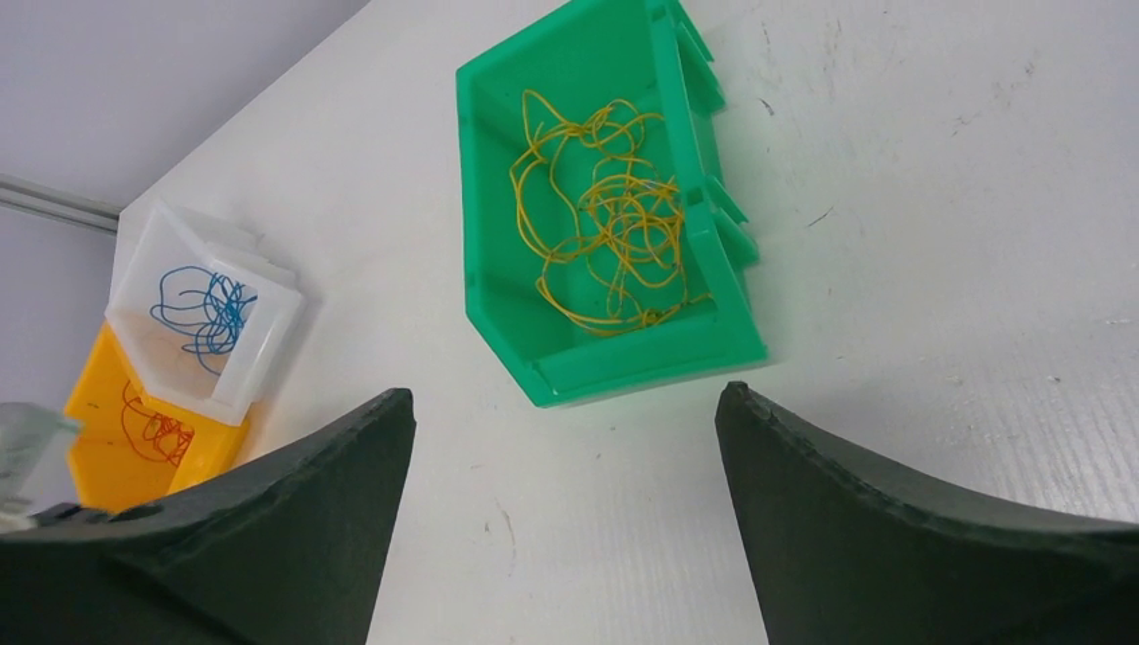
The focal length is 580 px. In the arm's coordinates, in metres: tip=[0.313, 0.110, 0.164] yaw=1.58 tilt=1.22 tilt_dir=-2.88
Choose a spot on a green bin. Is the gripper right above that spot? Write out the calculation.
Green bin: pixel (606, 50)
Spot straight below the gripper: (748, 435)
Gap right in the picture ≈ -0.039 m
Gap up in the picture ≈ 0.191 m
Picture right, in the arm's axes = (cos(yaw), sin(yaw)) = (cos(1.58), sin(1.58)) = (-0.009, 1.000)
Picture up, in the arm's axes = (-sin(yaw), cos(yaw)) = (-1.000, -0.009)
Move = gap right × picture right + gap up × picture up = -0.039 × (-0.009, 1.000) + 0.191 × (-1.000, -0.009) = (-0.191, -0.041) m
New position = tip + move = (0.313, 0.110) + (-0.191, -0.041) = (0.122, 0.069) m
Length of the move = √((-0.191)² + (-0.041)²) = 0.195 m
Lined up (within 0.02 m)? 0.195 ≥ 0.02, so no
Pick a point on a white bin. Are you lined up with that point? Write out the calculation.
White bin: pixel (187, 238)
Spot straight below the gripper: (748, 435)
Gap right in the picture ≈ -0.408 m
Gap up in the picture ≈ 0.166 m
Picture right, in the arm's axes = (cos(yaw), sin(yaw)) = (cos(1.58), sin(1.58)) = (-0.009, 1.000)
Picture up, in the arm's axes = (-sin(yaw), cos(yaw)) = (-1.000, -0.009)
Move = gap right × picture right + gap up × picture up = -0.408 × (-0.009, 1.000) + 0.166 × (-1.000, -0.009) = (-0.162, -0.409) m
New position = tip + move = (0.313, 0.110) + (-0.162, -0.409) = (0.151, -0.299) m
Length of the move = √((-0.162)² + (-0.409)²) = 0.440 m
Lined up (within 0.02 m)? 0.440 ≥ 0.02, so no
